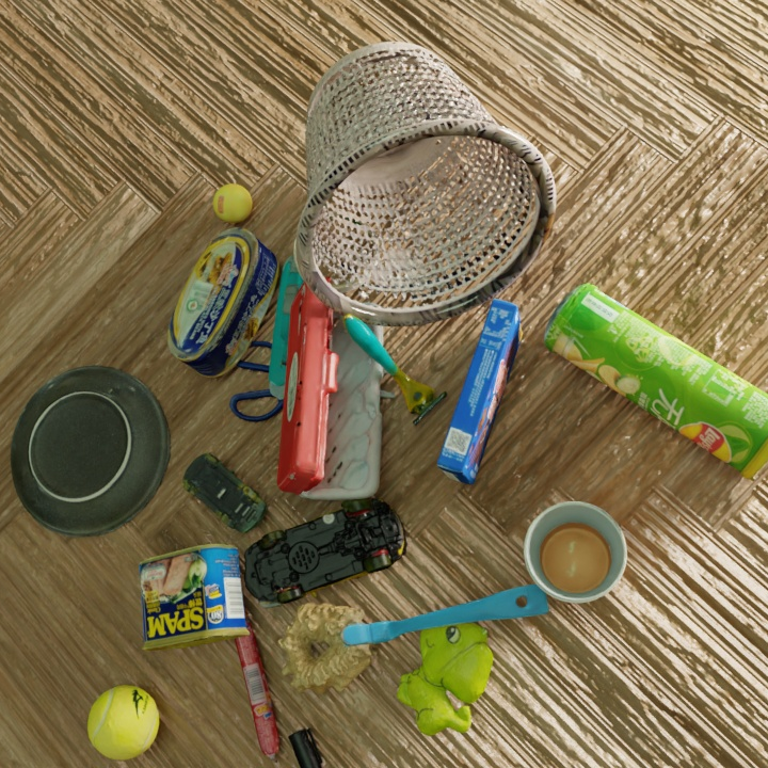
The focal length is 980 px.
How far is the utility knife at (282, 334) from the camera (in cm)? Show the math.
Edges: (293, 260), (271, 395)
Physical span across the view ≈ 13.6 cm
Span in the image = sqrt((293 - 271)^2 + (395 - 260)^2) = 137 px
Depth = focal length * physical span / span in the image = 980 * 13.6 / 137 = 97.3 cm
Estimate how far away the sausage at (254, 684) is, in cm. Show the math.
Edges: (245, 636), (274, 759)
Physical span across the view ≈ 11.8 cm
Span in the image = sqrt((274 - 245)^2 + (759 - 636)^2) = 126 px
Depth = focal length * physical span / span in the image = 980 * 11.8 / 126 = 91.8 cm
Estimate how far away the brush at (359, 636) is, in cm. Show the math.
Edges: (283, 636), (547, 612)
Physical span across the view ≈ 23.3 cm
Span in the image = sqrt((547 - 283)^2 + (636 - 612)^2) = 265 px
Depth = focal length * physical span / span in the image = 980 * 23.3 / 265 = 86.2 cm
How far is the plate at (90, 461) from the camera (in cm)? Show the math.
Edges: (90, 365), (90, 536)
Physical span across the view ≈ 17.4 cm
Span in the image = 536 - 365 = 171 px
Depth = focal length * physical span / span in the image = 980 * 17.4 / 171 = 99.7 cm
